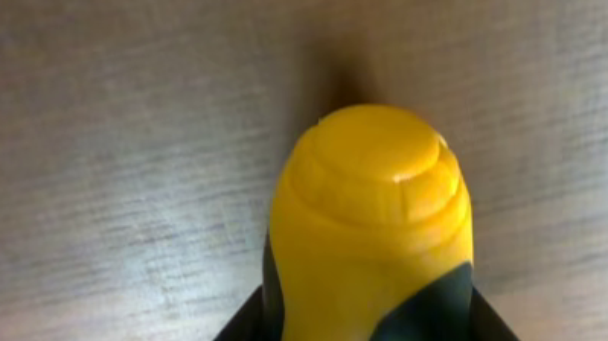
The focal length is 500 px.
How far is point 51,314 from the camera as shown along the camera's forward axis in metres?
0.112

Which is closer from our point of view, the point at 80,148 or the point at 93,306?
the point at 80,148

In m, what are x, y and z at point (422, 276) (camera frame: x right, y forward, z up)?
(0.015, 0.062, -0.013)

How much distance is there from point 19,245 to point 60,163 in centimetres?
2.3

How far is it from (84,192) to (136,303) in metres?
0.028

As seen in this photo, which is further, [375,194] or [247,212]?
[247,212]

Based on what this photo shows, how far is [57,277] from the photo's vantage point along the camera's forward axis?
0.106m

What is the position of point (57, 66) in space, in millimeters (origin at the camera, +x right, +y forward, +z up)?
(-38, 80, 16)

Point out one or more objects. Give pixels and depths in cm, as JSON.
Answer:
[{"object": "yellow-and-black plastic tool handle", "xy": [371, 223], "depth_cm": 6.1}]

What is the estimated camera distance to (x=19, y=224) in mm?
99

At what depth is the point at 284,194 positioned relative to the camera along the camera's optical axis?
0.067 metres

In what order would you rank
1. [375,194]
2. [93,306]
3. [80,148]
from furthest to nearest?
[93,306] → [80,148] → [375,194]

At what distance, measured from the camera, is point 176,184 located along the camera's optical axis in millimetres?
90

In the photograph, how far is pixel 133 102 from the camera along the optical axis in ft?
0.269

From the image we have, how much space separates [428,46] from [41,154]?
67 mm

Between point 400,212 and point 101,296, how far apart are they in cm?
7.3

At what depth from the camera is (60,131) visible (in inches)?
3.41

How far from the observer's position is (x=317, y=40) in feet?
0.237
